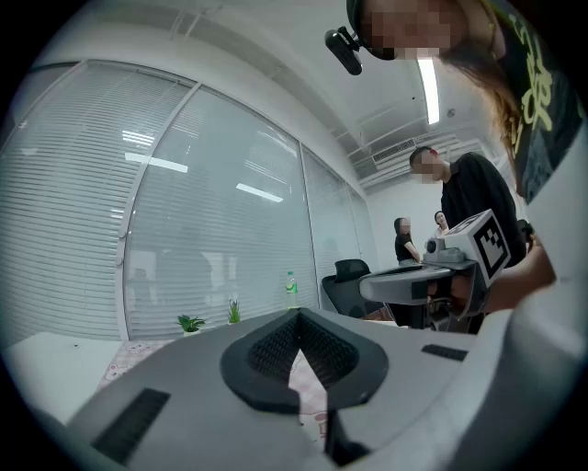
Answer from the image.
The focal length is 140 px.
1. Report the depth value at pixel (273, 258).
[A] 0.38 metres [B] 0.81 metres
[B]
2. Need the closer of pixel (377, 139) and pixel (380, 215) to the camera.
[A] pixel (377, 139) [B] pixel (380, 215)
[A]
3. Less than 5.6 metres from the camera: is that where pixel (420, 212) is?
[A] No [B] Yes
[B]
